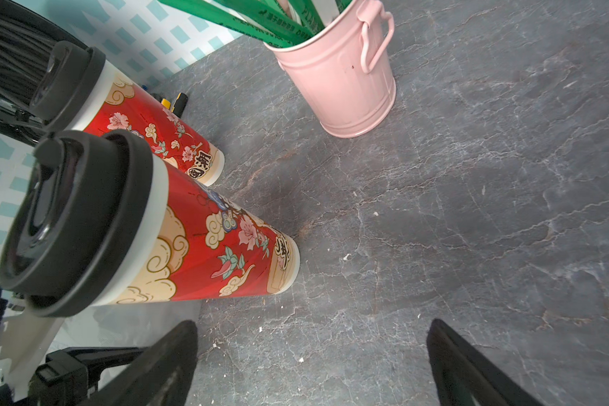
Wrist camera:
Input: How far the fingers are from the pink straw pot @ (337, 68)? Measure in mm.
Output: 179 millimetres.
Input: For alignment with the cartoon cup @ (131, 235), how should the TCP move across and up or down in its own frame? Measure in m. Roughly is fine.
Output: Left: 0.08 metres; up: 0.03 metres.
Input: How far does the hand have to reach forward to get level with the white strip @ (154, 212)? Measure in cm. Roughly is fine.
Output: 3 centimetres.
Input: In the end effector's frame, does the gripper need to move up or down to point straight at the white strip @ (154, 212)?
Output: Up.
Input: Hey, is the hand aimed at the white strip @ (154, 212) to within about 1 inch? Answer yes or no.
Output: No.
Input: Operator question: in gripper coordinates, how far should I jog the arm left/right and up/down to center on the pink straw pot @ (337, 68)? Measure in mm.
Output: Right: 18 millimetres; up: 95 millimetres.
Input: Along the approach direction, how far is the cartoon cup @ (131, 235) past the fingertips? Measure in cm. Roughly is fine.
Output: 2 centimetres.
